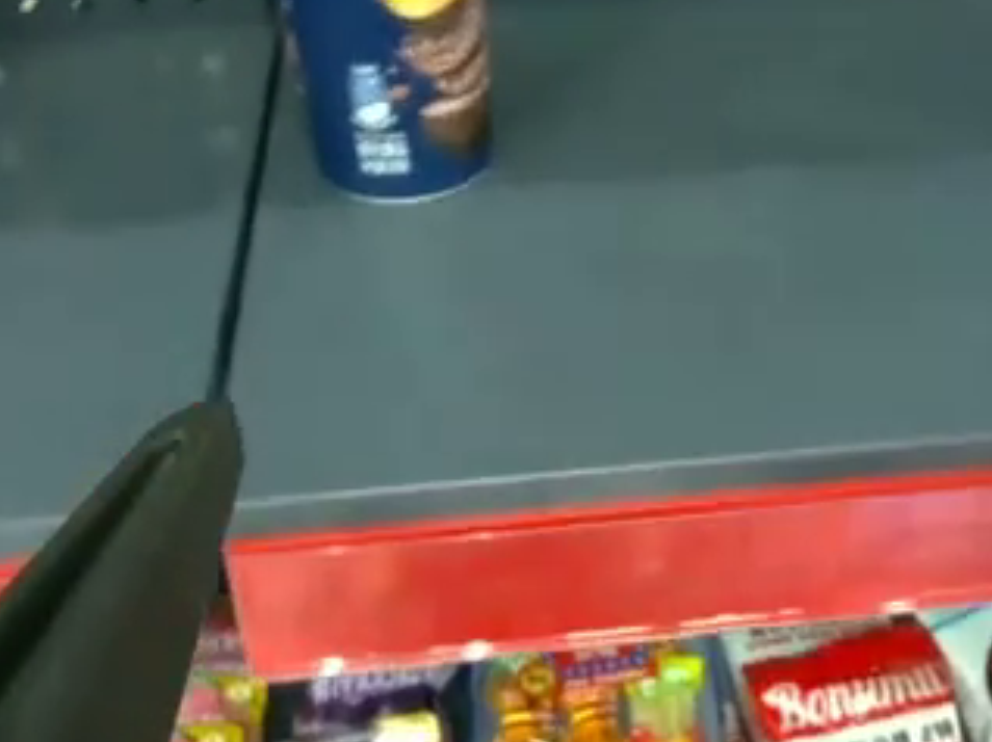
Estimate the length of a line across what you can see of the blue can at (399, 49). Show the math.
True size ≈ 6.0 cm
Edge pixels: (297, 55), (487, 45)
Size in the image = sqrt((487 - 297)^2 + (55 - 45)^2) = 190 px
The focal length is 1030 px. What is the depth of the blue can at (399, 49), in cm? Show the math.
Depth = focal length * true size / size in the image = 1030 * 6.0 / 190 = 32.5 cm
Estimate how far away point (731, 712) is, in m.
0.640
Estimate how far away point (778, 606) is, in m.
0.277
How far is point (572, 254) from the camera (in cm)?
32.7
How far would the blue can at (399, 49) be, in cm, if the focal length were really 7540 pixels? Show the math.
Depth = focal length * true size / size in the image = 7540 * 6.0 / 190 = 238.1 cm
